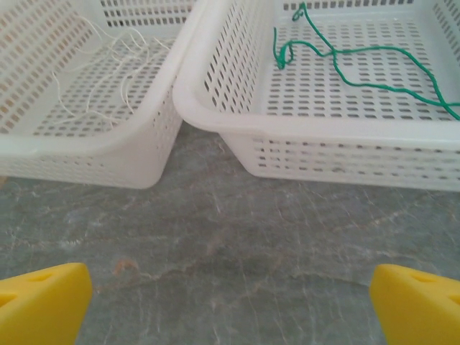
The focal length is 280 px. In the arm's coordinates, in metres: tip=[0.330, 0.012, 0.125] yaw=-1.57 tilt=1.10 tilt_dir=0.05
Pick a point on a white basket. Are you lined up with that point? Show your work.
White basket: at (292, 122)
Spot straight below the gripper: (249, 331)
Offset right in the image: about 0.032 m
Offset up in the image: about 0.081 m
Image right, in the arm's axes = (cos(yaw), sin(yaw)) = (cos(-1.57), sin(-1.57)) = (0.001, -1.000)
Image up, in the arm's axes = (-sin(yaw), cos(yaw)) = (1.000, 0.001)
Move = offset right * image right + offset up * image up = 0.032 * (0.001, -1.000) + 0.081 * (1.000, 0.001) = (0.081, -0.032) m
Goal = tip + move = (0.330, 0.012) + (0.081, -0.032) = (0.411, -0.020) m
Length of the move = sqrt(0.081^2 + (-0.032)^2) = 0.087 m
Lined up (within 0.02 m)? 0.087 >= 0.02, so no
